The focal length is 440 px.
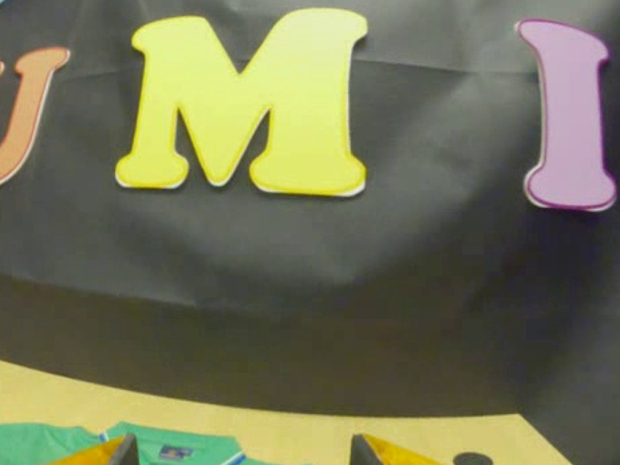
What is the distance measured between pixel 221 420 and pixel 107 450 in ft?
1.599

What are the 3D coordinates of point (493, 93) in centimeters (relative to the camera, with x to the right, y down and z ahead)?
(25.9, -21.8, 52.9)

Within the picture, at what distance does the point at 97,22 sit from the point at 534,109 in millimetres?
724

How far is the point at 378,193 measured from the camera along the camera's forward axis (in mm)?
546

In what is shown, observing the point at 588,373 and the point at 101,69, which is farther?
the point at 101,69

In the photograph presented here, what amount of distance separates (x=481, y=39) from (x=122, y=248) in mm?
633

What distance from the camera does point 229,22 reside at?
22.86 inches

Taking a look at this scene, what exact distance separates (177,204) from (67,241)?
0.627ft

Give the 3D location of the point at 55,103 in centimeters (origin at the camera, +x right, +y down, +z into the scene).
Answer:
(-41.5, -25.4, 59.6)

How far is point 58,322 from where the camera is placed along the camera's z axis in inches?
22.73

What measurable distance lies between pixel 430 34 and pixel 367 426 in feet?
2.154

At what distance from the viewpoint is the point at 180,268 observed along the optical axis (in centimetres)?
55.9

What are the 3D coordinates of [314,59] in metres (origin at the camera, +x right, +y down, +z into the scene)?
(0.013, -0.278, 0.565)

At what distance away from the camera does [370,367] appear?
1.895 ft

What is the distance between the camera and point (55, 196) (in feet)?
1.897

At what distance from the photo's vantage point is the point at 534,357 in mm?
563

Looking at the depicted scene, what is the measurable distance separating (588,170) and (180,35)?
63.7 cm

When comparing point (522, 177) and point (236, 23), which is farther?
point (236, 23)

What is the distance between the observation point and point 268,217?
557 mm

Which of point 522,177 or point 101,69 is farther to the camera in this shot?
point 101,69

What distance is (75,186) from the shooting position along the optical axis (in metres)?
0.578
